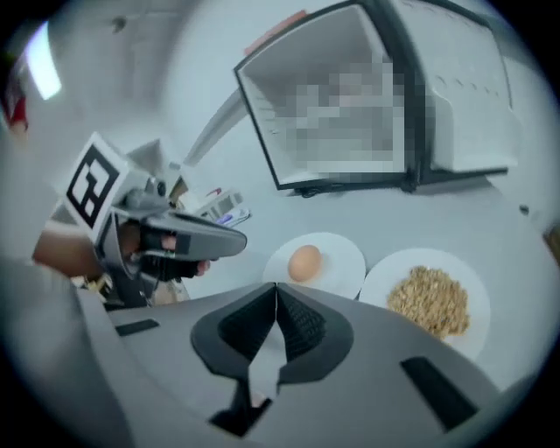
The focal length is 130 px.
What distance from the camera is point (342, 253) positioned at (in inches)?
7.30

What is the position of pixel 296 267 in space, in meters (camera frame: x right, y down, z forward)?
(0.023, 0.063, 0.170)

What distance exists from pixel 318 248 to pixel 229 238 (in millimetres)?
152

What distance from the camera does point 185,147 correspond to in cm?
166.3

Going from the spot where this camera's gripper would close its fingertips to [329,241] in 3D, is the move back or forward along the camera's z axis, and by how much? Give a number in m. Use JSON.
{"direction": "forward", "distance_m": 0.108}

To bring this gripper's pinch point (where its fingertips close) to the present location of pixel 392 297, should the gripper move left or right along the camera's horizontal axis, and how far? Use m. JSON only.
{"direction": "right", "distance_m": 0.131}

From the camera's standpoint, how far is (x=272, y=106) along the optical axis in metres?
0.390

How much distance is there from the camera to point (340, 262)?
0.177m

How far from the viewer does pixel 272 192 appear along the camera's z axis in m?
0.644

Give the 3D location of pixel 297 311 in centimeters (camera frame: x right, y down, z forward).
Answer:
(1.2, 5.9, 7.5)

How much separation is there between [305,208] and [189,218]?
294 mm

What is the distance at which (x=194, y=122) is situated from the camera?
3.989 feet

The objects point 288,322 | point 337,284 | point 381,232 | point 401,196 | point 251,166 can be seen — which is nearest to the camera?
point 288,322

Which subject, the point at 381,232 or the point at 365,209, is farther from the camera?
the point at 365,209

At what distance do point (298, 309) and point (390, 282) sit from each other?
128 mm

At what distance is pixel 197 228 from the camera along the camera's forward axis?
11.2 cm

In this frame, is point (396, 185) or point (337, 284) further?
point (396, 185)

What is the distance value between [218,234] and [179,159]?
2.784 meters

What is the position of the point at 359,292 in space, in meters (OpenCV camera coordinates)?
(0.093, 0.085, 0.129)

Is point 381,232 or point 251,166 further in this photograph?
point 251,166

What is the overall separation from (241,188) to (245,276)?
4.869ft

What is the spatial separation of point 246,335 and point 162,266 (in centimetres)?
13.9

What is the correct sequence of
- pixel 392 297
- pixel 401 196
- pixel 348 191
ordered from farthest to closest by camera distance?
1. pixel 348 191
2. pixel 401 196
3. pixel 392 297

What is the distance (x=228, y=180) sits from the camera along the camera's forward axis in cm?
164.5

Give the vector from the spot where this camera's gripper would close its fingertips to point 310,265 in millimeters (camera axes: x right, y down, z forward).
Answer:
(48, 8, 62)

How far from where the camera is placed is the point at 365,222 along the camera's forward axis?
0.757 feet

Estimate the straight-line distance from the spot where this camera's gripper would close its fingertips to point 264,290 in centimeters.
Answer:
1.2
